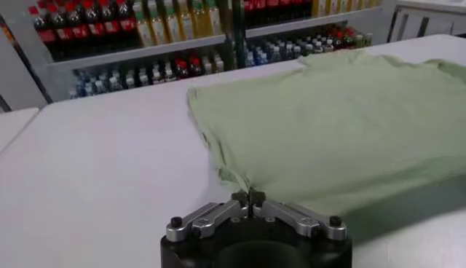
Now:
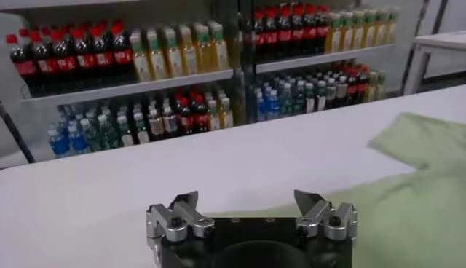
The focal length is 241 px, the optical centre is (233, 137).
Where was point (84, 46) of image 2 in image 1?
[94, 15]
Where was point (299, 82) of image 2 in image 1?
[288, 46]
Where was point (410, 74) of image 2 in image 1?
[393, 36]
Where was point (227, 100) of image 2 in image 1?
[221, 63]
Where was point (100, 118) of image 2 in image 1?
[111, 80]
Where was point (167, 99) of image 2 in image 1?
[169, 63]
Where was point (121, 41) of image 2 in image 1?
[125, 9]
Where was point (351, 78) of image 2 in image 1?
[337, 41]
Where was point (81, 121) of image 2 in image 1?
[96, 83]
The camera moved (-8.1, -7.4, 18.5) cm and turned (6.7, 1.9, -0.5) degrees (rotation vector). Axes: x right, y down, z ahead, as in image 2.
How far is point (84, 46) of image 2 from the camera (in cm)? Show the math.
Same point in image 1: (94, 15)
Lens distortion: small
Corrected for the turn = (94, 15) rotated by (-6.7, -1.9, 0.5) degrees = (91, 45)
Disparity in x = 91 - 84 = 7 px, too small to triangulate
Depth by eye ≈ 96.6 cm
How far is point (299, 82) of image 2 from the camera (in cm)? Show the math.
Same point in image 1: (288, 46)
Lens distortion: small
Corrected for the turn = (288, 46) rotated by (-6.7, -1.9, 0.5) degrees = (278, 78)
Disparity in x = 278 - 299 = -21 px
Pixels from centre = 278 - 233 = 45 px
Depth = (focal length · move right - pixels from centre · move ahead) / disparity = (241 · (-8.1) - 45 · 18.5) / (-21) = (-1952.1 - 832.5) / (-21) = -2784.6 / (-21) = 132.6 cm
